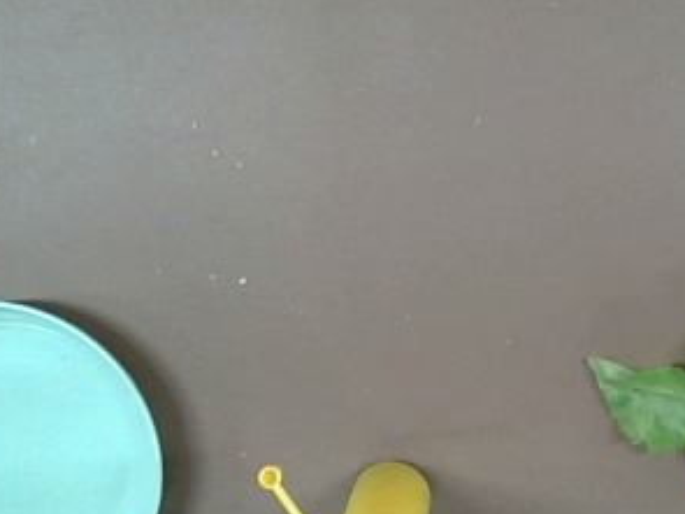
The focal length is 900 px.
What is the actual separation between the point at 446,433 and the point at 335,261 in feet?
0.40

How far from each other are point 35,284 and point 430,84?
0.880ft

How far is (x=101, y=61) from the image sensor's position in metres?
0.55

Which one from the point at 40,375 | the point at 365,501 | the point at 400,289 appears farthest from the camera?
the point at 40,375

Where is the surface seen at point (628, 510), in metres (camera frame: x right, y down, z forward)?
(0.172, 0.154, 0.525)

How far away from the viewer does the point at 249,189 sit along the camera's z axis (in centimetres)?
54.4

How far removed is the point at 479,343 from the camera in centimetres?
52.9

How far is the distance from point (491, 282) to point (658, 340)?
0.10 metres

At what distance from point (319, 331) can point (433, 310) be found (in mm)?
70

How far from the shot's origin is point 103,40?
549mm

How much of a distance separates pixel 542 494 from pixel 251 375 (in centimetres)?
19.0

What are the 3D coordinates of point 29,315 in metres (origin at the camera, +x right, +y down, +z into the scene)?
(-0.179, 0.033, 0.558)

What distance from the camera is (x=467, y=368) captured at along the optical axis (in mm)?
533

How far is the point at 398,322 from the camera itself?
1.762 ft

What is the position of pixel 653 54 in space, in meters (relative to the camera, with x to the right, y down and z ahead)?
(0.176, -0.115, 0.486)

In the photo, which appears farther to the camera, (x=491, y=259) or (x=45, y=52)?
(x=45, y=52)

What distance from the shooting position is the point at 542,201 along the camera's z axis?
1.674ft

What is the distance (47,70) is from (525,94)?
28.1 centimetres

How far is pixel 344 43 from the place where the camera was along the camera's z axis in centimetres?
52.1

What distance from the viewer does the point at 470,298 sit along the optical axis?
52.6 cm

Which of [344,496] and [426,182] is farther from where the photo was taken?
[344,496]

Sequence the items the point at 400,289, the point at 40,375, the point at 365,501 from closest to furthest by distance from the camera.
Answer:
the point at 365,501 < the point at 400,289 < the point at 40,375
